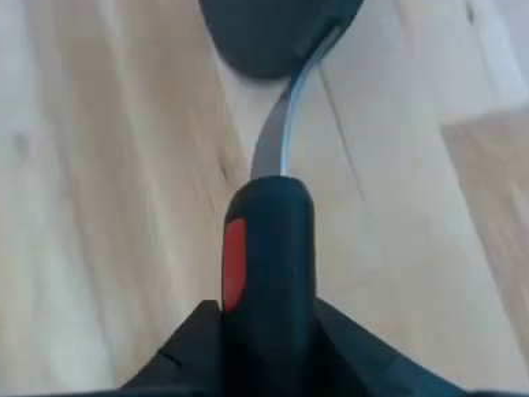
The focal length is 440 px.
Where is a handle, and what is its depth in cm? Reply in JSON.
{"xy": [269, 275], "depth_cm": 8.7}
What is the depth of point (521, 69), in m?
0.195
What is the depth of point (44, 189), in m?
0.186
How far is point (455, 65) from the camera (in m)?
0.195
